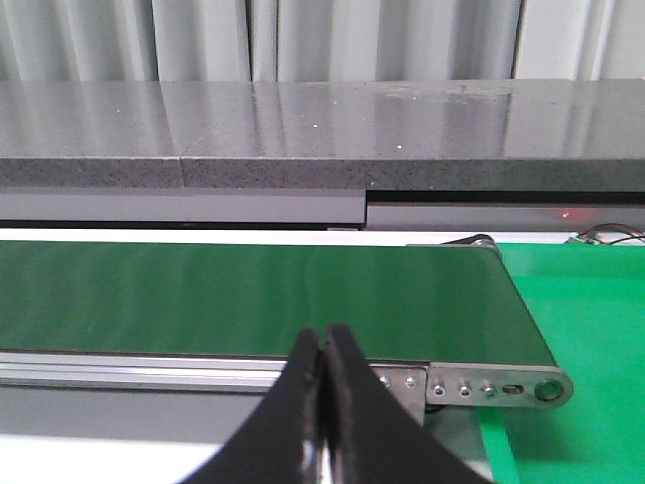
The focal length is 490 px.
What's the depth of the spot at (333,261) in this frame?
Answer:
Around 40.5 centimetres.
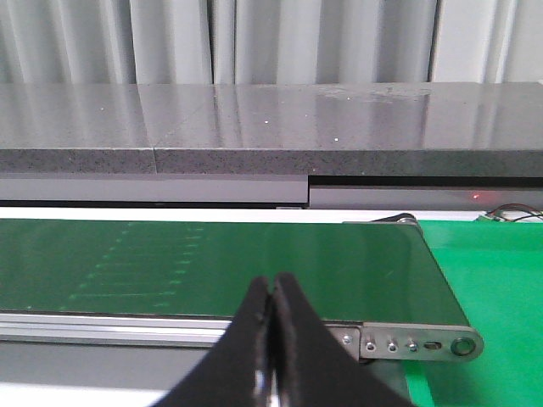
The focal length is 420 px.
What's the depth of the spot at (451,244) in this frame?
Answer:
Around 50.4 centimetres.
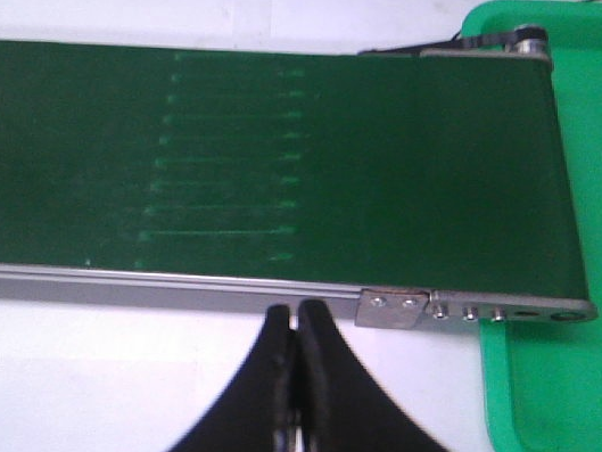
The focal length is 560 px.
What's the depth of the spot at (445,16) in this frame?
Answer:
Around 44.2 centimetres.
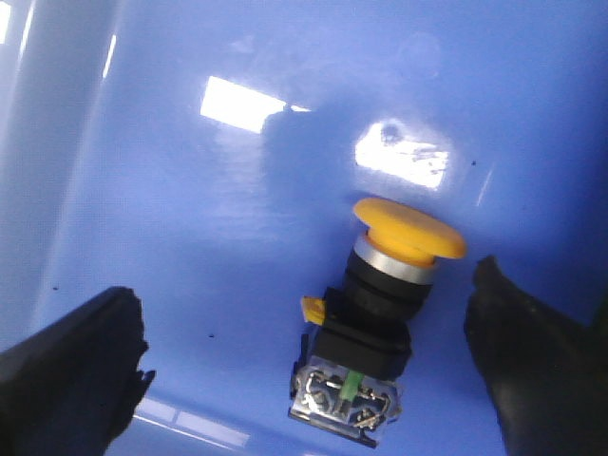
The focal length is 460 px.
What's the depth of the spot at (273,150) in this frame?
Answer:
Around 17.7 centimetres.
